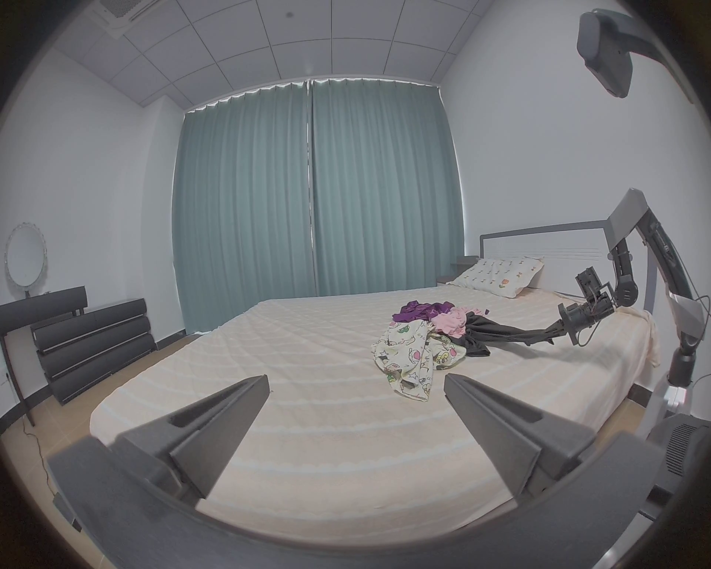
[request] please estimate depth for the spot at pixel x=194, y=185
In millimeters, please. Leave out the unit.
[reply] 1619
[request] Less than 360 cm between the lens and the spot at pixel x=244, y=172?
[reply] Yes
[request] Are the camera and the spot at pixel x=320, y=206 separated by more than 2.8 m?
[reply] No
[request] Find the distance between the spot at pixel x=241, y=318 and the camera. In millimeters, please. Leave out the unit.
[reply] 996
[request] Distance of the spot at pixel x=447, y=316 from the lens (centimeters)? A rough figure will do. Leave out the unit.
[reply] 61
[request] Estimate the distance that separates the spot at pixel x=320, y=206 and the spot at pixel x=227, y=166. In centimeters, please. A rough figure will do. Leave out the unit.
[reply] 116
